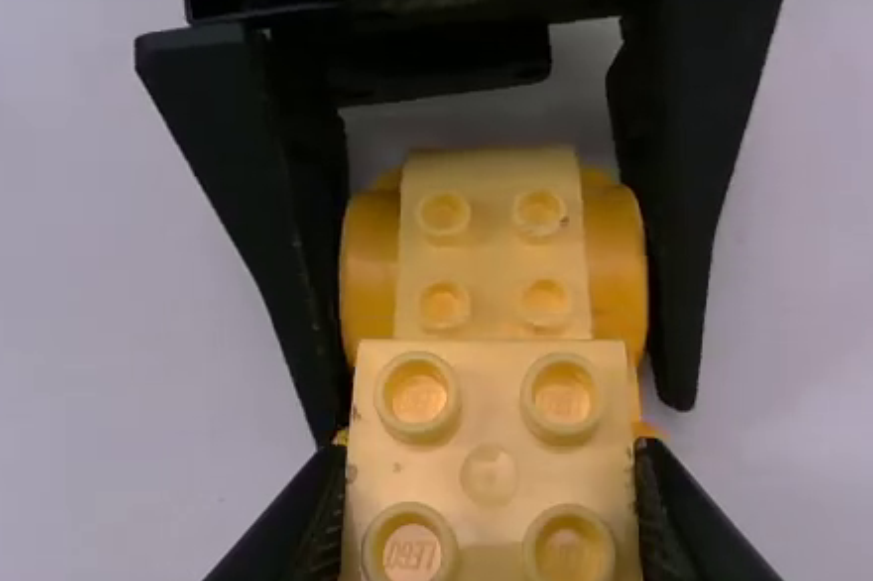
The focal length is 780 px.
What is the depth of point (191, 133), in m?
0.123
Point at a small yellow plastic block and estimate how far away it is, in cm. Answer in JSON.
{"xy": [491, 534], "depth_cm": 7.9}
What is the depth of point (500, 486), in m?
0.082
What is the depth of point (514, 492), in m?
0.082
